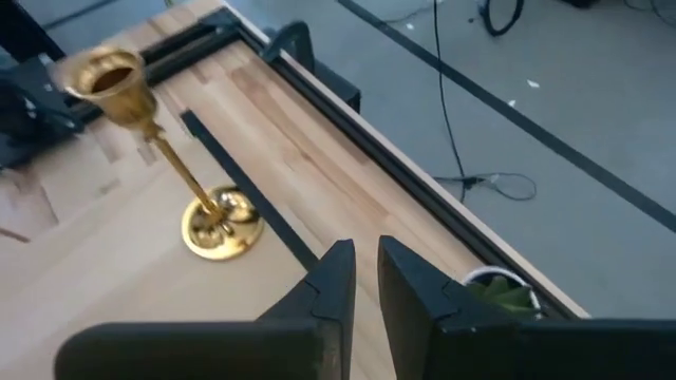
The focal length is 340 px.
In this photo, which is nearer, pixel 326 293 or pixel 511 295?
pixel 326 293

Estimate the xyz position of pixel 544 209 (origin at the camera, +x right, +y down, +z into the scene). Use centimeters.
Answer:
(82.4, 7.1, 133.6)

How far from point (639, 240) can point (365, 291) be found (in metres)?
1.393

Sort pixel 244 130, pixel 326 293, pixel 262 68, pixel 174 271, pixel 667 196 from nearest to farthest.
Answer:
pixel 326 293 → pixel 174 271 → pixel 244 130 → pixel 262 68 → pixel 667 196

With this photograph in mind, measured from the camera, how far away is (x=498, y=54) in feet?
5.752

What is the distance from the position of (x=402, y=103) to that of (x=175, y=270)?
1.511 meters

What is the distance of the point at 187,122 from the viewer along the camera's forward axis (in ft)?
1.001

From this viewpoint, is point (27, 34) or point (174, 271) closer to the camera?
point (174, 271)

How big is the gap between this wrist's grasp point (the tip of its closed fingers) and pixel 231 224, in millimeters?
187

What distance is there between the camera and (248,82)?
572 millimetres

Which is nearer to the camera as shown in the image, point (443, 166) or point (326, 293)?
point (326, 293)

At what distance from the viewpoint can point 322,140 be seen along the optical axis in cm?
50.6

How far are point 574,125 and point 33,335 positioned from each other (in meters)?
1.856

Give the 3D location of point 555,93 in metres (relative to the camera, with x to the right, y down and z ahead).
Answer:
(1.044, -0.467, 1.609)

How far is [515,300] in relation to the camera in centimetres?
30.2

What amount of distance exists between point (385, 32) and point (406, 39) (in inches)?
5.10

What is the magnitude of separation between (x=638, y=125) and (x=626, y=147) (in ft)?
0.494

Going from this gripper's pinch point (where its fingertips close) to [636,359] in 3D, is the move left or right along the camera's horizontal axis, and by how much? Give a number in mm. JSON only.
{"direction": "right", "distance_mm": 21}

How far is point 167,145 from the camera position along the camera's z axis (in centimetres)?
20.1

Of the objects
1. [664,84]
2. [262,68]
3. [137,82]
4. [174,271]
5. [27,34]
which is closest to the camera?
[137,82]

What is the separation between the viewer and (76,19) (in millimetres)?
2104

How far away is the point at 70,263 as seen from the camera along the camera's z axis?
27.8 centimetres

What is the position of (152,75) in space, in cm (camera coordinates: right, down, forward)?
(-31.1, -19.8, 57.8)

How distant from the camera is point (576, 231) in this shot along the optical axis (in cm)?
128.5

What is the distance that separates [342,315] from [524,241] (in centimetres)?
142.0

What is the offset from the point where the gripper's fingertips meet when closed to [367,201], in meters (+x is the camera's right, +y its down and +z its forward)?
(0.031, -0.006, 0.345)

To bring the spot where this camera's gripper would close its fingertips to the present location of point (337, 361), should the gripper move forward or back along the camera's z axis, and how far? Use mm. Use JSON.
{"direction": "back", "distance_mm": 62}
